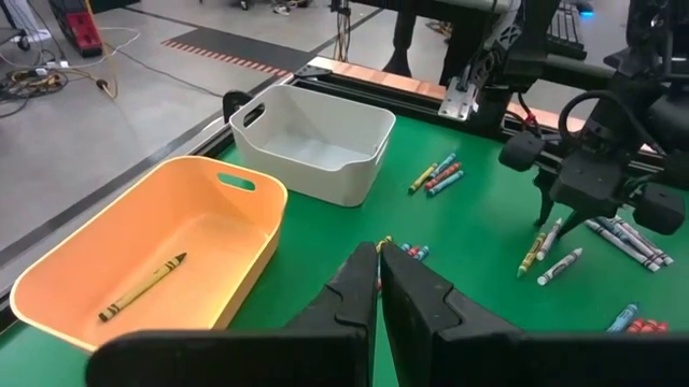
If a scanner read the photo column by column starting from the left, which would it reach first: the yellow crayon at (125,300) or the light-blue crayon at (453,177)?
(A) the yellow crayon
(B) the light-blue crayon
=> (A) the yellow crayon
Would the light-blue crayon at (453,177) have to move leftward in the image to sit directly above or below the yellow crayon at (125,300)?
(A) yes
(B) no
=> (A) yes
Advising a photographer using on-camera flash on two matching objects: which risks being overexposed, the yellow crayon at (125,300) or the light-blue crayon at (453,177)?
(A) the light-blue crayon
(B) the yellow crayon
=> (B) the yellow crayon
If the light-blue crayon at (453,177) were picked up and set down right beside the yellow crayon at (125,300), would it have moved mostly away from the camera or toward the camera?
(A) toward the camera
(B) away from the camera
=> (A) toward the camera
